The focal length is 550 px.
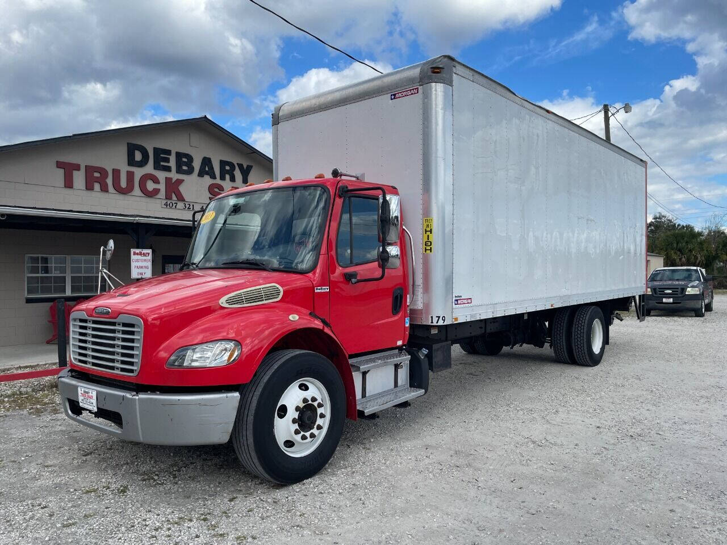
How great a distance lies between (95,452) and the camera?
508 centimetres

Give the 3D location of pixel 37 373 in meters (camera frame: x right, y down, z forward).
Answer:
(-5.11, 1.58, 8.57)

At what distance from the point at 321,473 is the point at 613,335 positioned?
11415 mm

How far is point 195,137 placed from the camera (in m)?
16.5

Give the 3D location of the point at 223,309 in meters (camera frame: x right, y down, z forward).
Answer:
(-1.04, 0.28, 4.05)

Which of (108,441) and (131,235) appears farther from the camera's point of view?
(131,235)

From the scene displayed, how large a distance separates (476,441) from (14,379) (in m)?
7.06

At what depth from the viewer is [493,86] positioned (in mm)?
6422

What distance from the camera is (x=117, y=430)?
13.1ft

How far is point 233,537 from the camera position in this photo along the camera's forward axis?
11.4 feet

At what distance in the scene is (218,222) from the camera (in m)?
5.38

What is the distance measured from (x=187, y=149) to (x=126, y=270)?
4.06 metres

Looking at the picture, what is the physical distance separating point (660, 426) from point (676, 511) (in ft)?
7.37

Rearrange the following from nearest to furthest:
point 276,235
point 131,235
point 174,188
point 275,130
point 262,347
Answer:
point 262,347 → point 276,235 → point 275,130 → point 131,235 → point 174,188

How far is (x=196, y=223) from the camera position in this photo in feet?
20.0

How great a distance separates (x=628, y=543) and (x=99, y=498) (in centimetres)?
367

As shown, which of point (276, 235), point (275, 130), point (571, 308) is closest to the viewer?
point (276, 235)

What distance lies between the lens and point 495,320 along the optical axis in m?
7.34

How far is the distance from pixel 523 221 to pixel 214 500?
4961 mm

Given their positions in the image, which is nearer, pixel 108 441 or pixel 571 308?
pixel 108 441

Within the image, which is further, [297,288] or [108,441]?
[108,441]

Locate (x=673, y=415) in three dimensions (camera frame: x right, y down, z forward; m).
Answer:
(3.56, 1.65, 6.30)

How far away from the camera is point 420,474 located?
4508 millimetres
